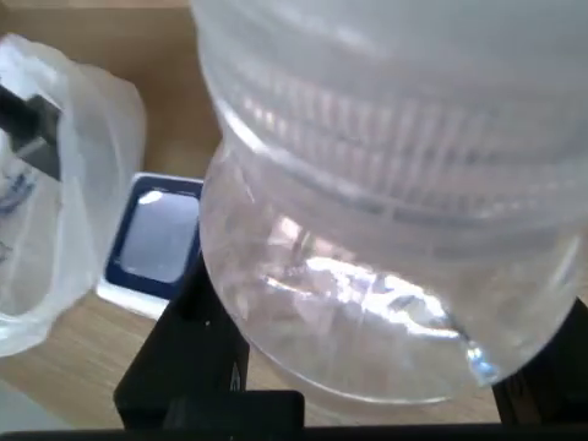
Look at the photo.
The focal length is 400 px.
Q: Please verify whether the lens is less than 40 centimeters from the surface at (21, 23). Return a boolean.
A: False
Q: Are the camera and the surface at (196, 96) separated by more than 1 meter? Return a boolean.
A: False
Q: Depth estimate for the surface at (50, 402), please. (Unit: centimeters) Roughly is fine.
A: About 37 centimeters.
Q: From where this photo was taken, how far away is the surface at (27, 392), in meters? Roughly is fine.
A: The depth is 0.38 meters.
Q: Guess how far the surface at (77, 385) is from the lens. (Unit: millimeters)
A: Depth: 361 millimeters.
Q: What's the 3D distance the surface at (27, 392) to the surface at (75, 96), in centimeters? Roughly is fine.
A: I'd say 27 centimeters.
